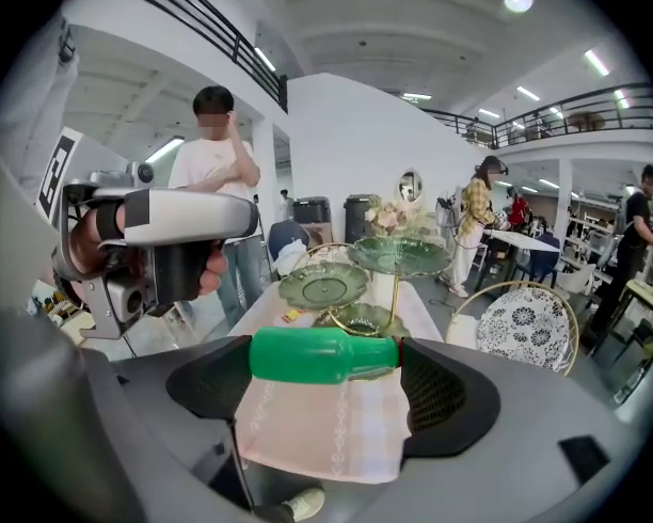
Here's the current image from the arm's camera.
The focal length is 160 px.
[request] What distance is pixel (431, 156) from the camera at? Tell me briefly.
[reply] The estimated depth of pixel (431, 156) from the camera is 2.35 m.
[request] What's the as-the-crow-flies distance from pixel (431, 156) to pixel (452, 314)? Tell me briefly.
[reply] Taking depth into account, pixel (431, 156) and pixel (452, 314) are 2.76 m apart.
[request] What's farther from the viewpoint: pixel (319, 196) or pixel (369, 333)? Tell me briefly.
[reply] Of pixel (319, 196) and pixel (369, 333), the one sitting further away is pixel (319, 196).
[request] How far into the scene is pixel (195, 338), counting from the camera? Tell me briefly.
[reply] The camera is separated from pixel (195, 338) by 1.44 m.
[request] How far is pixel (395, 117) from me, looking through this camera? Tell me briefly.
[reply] From where the picture was taken, pixel (395, 117) is about 2.19 m away.
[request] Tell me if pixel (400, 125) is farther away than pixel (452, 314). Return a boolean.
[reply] true
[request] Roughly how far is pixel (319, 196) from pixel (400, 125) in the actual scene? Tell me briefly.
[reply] Pixel (400, 125) lies at a distance from pixel (319, 196) of about 2.02 m.
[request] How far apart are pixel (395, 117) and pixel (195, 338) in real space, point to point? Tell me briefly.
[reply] The distance from pixel (395, 117) to pixel (195, 338) is 4.46 m.
